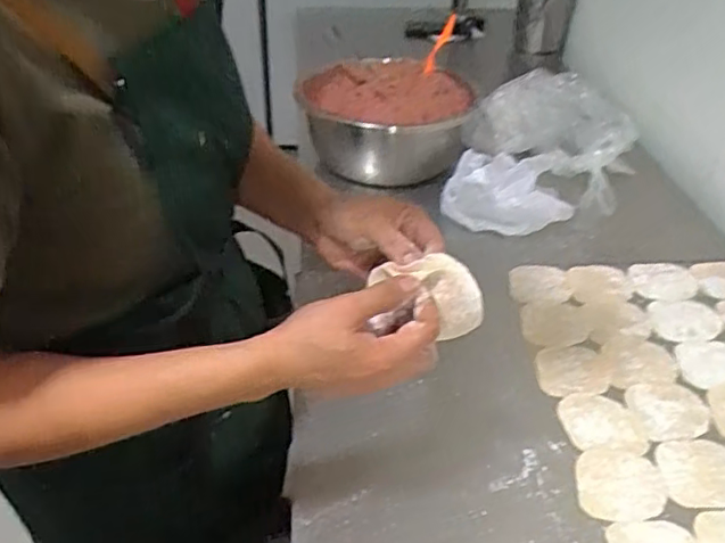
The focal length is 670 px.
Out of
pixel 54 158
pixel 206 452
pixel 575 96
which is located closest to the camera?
pixel 54 158

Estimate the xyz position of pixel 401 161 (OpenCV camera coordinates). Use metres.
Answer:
(0.056, -0.160, 0.980)

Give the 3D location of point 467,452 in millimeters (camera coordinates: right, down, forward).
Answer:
(99, 171, 630)

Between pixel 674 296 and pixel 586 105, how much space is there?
14.42 inches

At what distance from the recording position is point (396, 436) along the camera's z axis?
65.0 cm

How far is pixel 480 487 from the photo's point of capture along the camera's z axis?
0.600 metres

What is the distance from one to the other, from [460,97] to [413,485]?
65.4cm

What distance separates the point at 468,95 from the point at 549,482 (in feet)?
2.144

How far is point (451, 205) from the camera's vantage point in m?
0.907

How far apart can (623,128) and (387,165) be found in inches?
14.63

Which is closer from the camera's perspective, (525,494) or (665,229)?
(525,494)

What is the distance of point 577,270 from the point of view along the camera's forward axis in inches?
33.21

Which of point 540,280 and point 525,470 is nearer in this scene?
point 525,470

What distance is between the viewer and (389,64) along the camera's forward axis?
1029mm

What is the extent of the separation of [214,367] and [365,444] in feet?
0.833

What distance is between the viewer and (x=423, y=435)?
25.52 inches

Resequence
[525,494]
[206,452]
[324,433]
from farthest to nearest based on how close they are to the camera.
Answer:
1. [206,452]
2. [324,433]
3. [525,494]

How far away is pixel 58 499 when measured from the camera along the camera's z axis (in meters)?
0.700

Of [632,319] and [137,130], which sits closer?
[137,130]

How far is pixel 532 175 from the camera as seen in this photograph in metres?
0.875

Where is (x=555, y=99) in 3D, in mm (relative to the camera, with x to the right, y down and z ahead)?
(299, -265, 1042)

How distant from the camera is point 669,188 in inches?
38.10

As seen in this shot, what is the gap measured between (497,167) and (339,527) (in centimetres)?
54.7
